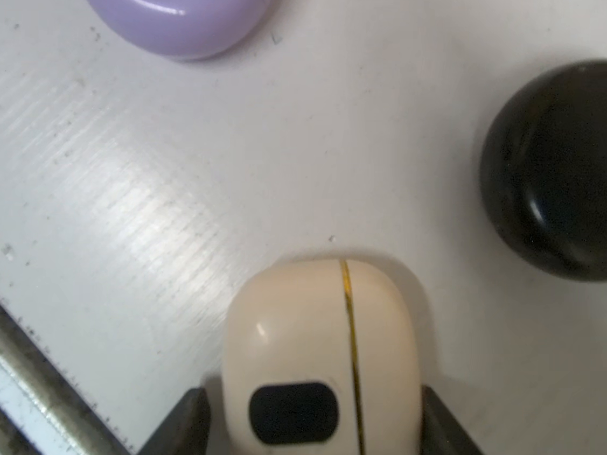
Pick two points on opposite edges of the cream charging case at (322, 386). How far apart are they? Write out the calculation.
Actual span ~ 4.4 cm
Edge pixels: (223, 394), (420, 380)
Span in the image = sqrt((420 - 223)**2 + (394 - 380)**2) = 197 px
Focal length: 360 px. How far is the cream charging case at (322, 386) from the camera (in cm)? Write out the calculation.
Depth = focal length * actual span / span in the image = 360 * 4.4 / 197 = 8.0 cm
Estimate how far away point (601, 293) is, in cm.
10.0
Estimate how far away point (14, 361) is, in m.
0.097
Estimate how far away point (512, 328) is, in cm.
9.9
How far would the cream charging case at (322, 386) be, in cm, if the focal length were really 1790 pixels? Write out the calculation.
Depth = focal length * actual span / span in the image = 1790 * 4.4 / 197 = 40.0 cm
